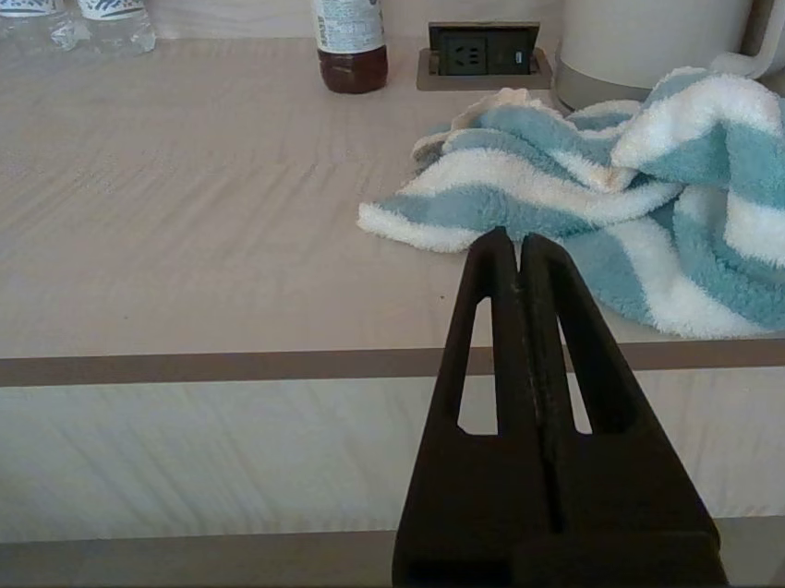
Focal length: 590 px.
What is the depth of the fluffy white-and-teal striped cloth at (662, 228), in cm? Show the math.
Real span ~ 12.3 cm
Edges: (632, 318), (715, 74)
Apparent span = sqrt((715 - 632)**2 + (318 - 74)**2) = 258 px
Depth = focal length * real span / apparent span = 590 * 12.3 / 258 = 28.1 cm
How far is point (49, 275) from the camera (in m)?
0.342
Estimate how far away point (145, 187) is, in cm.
42.4
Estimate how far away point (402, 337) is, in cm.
30.2
